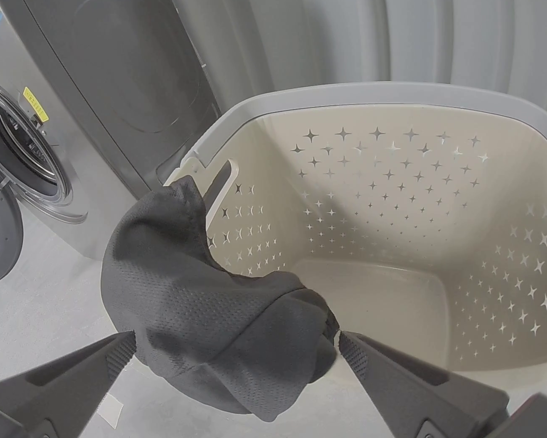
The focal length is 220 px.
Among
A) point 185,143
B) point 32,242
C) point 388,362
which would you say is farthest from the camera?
point 32,242

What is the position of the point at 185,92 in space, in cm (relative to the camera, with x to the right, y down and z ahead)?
(-18.2, -27.9, 41.0)

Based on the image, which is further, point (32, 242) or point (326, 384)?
point (32, 242)

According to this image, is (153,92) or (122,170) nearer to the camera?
(122,170)

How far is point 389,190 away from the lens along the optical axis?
30.4cm

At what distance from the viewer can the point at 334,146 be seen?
0.280m

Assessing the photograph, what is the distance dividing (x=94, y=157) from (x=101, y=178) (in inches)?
1.77

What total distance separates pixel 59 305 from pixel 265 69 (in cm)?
107.9

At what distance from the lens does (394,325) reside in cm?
36.6

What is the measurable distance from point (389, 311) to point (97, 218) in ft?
2.053

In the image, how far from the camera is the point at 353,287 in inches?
17.03

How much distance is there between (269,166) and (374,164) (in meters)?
0.143

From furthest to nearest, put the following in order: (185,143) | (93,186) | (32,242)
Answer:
(32,242) → (185,143) → (93,186)

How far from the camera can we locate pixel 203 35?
476 millimetres

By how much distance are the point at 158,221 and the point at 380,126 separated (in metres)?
0.257

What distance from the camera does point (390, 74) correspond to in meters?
0.520

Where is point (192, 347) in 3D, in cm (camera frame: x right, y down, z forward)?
(-3.5, 5.9, 8.6)

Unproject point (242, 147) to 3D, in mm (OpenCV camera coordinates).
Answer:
(-37, -89, 262)

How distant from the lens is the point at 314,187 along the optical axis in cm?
34.3

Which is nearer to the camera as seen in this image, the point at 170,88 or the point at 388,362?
the point at 388,362

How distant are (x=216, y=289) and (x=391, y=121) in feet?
0.846

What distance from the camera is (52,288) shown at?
60.3cm

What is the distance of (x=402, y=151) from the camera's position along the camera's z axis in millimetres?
254
